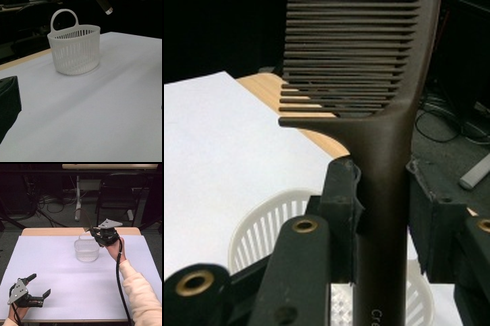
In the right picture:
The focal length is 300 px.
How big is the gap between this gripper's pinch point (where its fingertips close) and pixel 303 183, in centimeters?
26.4

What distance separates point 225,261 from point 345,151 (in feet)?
0.699

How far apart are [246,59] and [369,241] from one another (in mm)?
954

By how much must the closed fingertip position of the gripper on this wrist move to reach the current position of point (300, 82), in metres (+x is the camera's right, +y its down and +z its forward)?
(-0.028, -0.032, -0.015)

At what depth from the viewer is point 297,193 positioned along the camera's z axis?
0.234 m

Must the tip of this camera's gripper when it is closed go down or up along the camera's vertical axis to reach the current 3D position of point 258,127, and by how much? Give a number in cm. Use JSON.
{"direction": "up", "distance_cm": 5.9}

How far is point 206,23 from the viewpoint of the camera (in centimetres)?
80.4

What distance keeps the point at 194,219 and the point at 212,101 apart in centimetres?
22.4

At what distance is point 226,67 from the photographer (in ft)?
2.948

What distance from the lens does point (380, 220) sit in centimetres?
9.0

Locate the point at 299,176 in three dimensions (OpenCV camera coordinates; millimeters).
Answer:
(-34, 16, 379)

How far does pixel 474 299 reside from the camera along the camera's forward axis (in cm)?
6.3

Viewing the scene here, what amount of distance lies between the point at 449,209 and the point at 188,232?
29.5 centimetres

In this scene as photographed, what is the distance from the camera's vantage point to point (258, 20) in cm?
92.7

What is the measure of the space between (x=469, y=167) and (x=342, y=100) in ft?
5.037

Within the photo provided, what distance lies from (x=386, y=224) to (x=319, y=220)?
2.9 cm

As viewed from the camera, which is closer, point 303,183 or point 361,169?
point 361,169

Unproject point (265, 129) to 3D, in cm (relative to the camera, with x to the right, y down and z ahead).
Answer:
(-8.8, -4.8, 44.0)

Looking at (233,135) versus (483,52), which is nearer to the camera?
(233,135)

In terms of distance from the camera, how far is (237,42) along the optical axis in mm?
894

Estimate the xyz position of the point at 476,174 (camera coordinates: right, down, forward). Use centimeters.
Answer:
(73.0, 5.6, 137.0)

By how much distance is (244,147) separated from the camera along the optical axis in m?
0.407

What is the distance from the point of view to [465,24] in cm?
151.5

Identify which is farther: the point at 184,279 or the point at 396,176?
the point at 396,176

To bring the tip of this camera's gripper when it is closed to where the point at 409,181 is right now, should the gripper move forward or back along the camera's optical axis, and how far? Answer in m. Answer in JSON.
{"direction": "back", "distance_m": 0.021}

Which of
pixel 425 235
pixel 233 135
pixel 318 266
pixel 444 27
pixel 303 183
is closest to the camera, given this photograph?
pixel 318 266

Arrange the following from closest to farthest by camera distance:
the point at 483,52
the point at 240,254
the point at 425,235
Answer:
the point at 425,235, the point at 240,254, the point at 483,52
